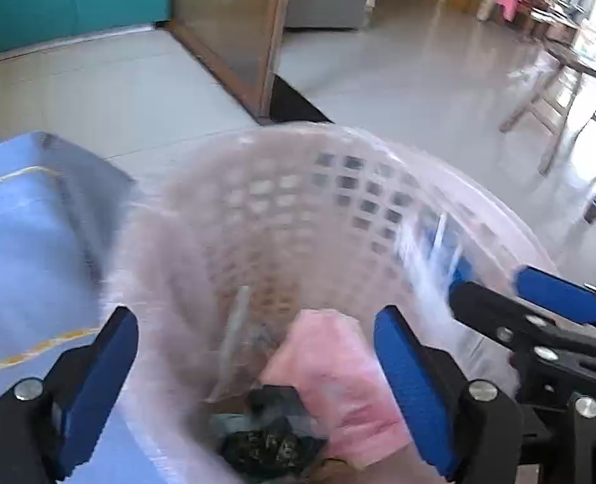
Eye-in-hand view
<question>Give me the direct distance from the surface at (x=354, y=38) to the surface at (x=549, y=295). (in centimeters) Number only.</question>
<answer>204.6</answer>
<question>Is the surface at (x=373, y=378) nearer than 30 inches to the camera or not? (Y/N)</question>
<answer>Y</answer>
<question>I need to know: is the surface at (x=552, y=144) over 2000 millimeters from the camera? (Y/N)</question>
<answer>N</answer>
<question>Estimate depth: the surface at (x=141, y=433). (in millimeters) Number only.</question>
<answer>122</answer>
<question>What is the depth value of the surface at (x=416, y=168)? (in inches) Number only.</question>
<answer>11.4</answer>
